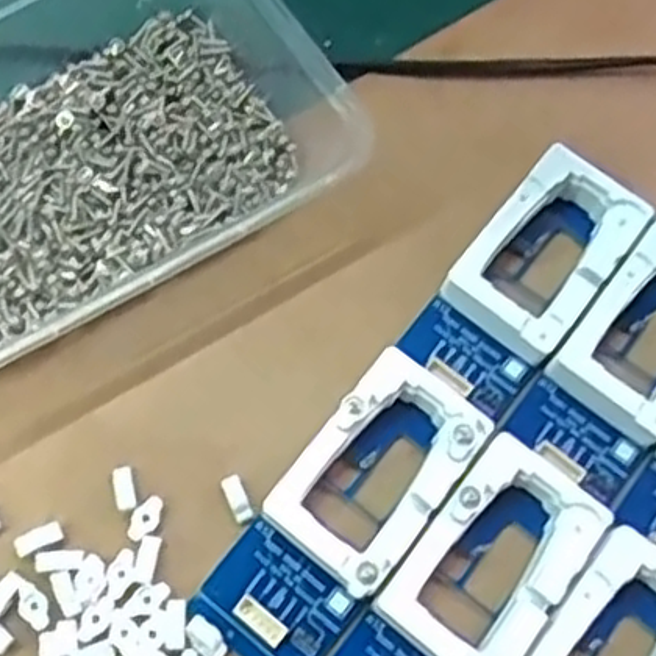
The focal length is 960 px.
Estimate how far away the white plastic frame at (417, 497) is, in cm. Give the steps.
Edges: (445, 382), (309, 557)
Physical size ~ 6.5 cm
Size in pixels = sqrt((445 - 309)**2 + (557 - 382)**2) = 222 px
Distance from the camera = focal length * physical size / size in pixels = 960 * 6.5 / 222 = 28.1 cm
